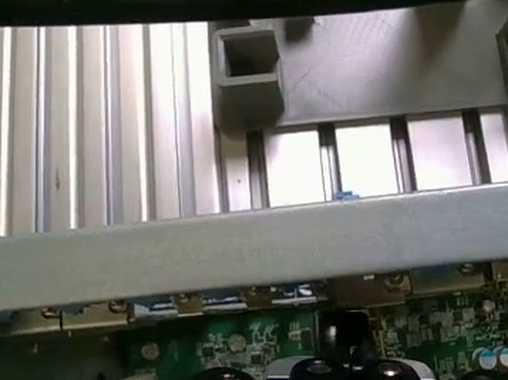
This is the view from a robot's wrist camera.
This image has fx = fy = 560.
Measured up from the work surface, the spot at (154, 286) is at 17.0 cm.
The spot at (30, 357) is 9.2 cm above the work surface.
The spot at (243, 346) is 1.7 cm above the work surface.
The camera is 29.1 cm above the work surface.
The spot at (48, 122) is 0.0 cm above the work surface.
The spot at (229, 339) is 1.6 cm above the work surface.
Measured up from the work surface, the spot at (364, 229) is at 17.1 cm.
